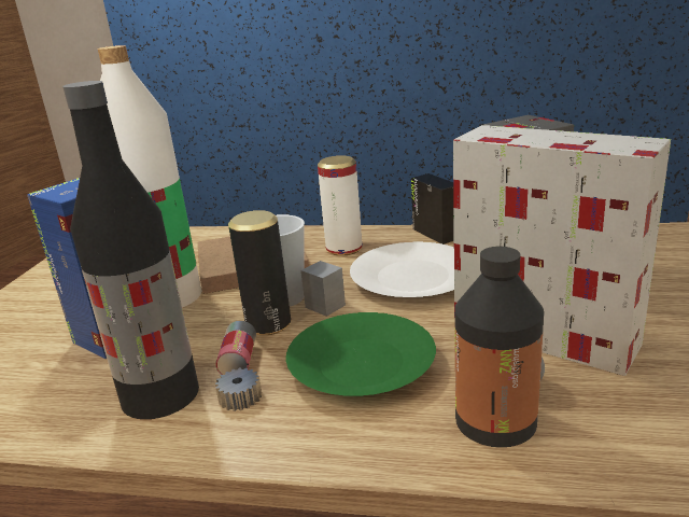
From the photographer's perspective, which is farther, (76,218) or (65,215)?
(65,215)

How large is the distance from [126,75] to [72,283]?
23.5 centimetres

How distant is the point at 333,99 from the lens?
44.80 inches

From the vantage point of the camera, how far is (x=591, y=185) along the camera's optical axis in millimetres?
531

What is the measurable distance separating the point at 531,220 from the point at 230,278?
40.1cm

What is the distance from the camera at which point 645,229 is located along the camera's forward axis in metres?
0.523

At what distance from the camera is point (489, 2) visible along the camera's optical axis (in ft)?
3.359

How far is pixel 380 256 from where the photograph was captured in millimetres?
843

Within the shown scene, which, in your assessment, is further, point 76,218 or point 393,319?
point 393,319

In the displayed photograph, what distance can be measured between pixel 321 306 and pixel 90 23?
1799 millimetres

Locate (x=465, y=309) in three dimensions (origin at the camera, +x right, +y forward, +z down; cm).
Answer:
(9.5, 48.4, 4.0)

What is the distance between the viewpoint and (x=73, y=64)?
2156 millimetres

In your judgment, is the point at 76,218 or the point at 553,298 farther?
the point at 553,298

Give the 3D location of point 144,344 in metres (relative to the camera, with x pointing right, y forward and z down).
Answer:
(-0.177, 0.548, 0.076)

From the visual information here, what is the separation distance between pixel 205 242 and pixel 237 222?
0.268 meters

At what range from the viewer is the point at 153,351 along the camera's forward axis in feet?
1.816

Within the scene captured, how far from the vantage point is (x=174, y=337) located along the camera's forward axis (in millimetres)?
566

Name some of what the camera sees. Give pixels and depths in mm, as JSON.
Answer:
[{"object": "box", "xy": [565, 229], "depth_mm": 561}, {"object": "bottle", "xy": [127, 268], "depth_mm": 518}, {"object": "can", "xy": [340, 205], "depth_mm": 846}]
